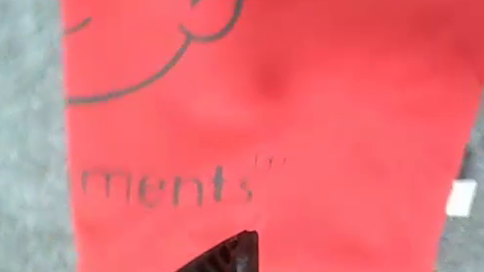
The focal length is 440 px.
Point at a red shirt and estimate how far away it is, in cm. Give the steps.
Pixel: (291, 95)
Edges: (69, 150), (455, 177)
Apparent size = sqrt((455 - 69)**2 + (177 - 150)**2) = 387 px
Real size ~ 16.2 cm
Distance = focal length * real size / apparent size = 440 * 16.2 / 387 = 18.4 cm
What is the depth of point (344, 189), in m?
0.187
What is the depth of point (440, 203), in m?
0.187
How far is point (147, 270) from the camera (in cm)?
20.8
